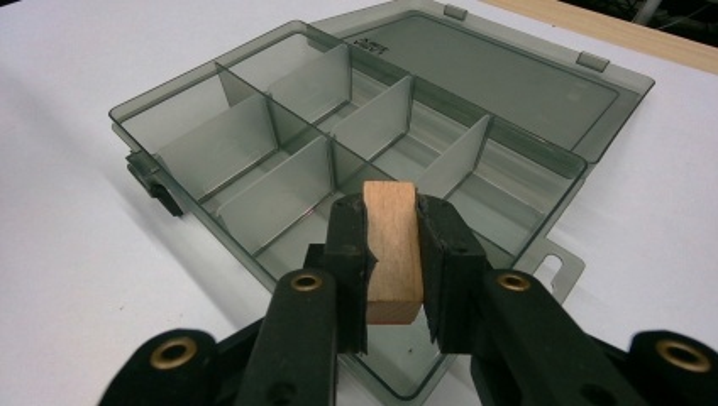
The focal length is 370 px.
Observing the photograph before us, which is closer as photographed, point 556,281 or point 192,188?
point 556,281

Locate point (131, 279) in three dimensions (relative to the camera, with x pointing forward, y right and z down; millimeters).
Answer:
(173, -107, 36)

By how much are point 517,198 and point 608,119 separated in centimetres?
9.6

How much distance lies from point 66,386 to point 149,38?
27.6cm

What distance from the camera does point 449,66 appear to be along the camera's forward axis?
272mm

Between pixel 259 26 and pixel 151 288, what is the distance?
0.802ft

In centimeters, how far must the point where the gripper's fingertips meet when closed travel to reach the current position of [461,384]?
7.7

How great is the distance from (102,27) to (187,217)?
0.246 meters

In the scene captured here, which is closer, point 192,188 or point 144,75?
point 192,188

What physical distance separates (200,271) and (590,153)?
223mm

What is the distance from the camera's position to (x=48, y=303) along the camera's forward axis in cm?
16.6

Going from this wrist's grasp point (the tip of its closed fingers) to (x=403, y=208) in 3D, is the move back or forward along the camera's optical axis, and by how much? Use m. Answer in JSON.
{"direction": "back", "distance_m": 0.021}

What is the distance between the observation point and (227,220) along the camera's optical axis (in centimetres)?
15.0

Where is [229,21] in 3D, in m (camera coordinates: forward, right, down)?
(0.325, -0.114, -0.163)

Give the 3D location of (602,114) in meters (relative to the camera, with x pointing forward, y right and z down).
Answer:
(0.234, 0.157, -0.058)

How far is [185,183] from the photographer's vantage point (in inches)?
7.31

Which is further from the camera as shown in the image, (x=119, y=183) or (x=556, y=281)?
(x=119, y=183)

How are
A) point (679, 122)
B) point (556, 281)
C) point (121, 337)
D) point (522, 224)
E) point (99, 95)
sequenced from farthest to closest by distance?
1. point (99, 95)
2. point (679, 122)
3. point (522, 224)
4. point (121, 337)
5. point (556, 281)

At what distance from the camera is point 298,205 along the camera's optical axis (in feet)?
0.606

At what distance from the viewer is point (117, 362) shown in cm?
15.0

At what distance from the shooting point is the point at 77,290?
170 mm

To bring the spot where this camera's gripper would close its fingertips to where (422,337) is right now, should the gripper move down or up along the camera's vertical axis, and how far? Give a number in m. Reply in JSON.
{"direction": "down", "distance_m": 0.048}

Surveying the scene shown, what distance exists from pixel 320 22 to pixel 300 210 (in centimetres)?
19.9

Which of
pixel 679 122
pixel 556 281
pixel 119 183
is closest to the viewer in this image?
pixel 556 281

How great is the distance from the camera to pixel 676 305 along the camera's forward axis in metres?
0.161

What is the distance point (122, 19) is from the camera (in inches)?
13.02

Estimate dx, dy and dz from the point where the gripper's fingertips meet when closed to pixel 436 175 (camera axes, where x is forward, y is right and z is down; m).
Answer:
(0.053, 0.026, -0.021)
